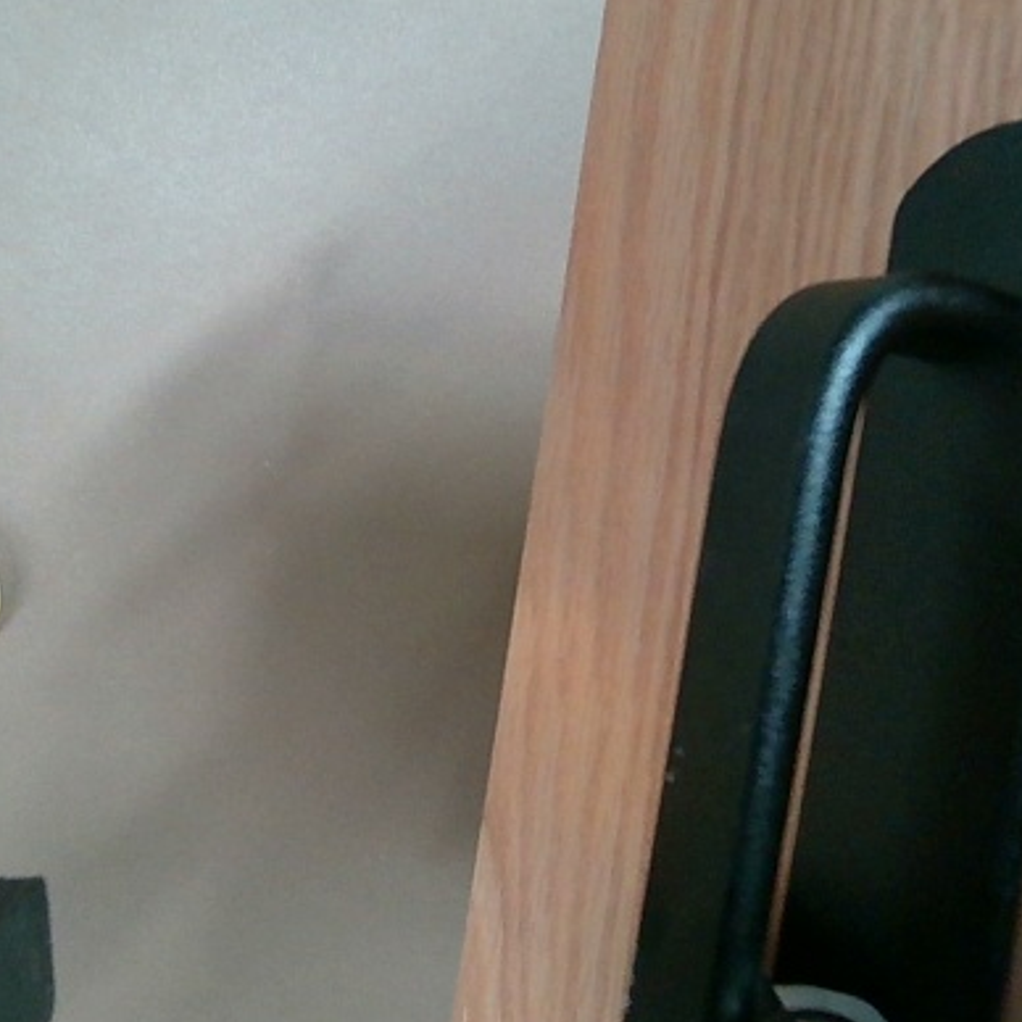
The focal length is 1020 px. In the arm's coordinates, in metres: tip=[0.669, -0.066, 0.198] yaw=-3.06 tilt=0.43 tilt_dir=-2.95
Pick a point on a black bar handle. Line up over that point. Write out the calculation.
Black bar handle: pixel (767, 712)
Where the gripper would land: (132, 608)
Error right in the picture ≈ 0.021 m
Error up in the picture ≈ 0.038 m (as if seen from straight overhead; perspective puts the point's pixel below the landing spot)
Picture right, in the arm's axes = (cos(yaw), sin(yaw)) = (cos(-3.06), sin(-3.06)) = (-0.997, -0.082)
Picture up, in the arm's axes = (-sin(yaw), cos(yaw)) = (0.082, -0.997)
Move = error right × picture right + error up × picture up = 0.021 × (-0.997, -0.082) + 0.038 × (0.082, -0.997) = (-0.018, -0.040) m
New position = tip + move = (0.669, -0.066) + (-0.018, -0.040) = (0.651, -0.106) m
Distance to move = √((-0.018)² + (-0.040)²) = 0.044 m
Lined up already (within 0.02 m)? 0.044 ≥ 0.02, so no
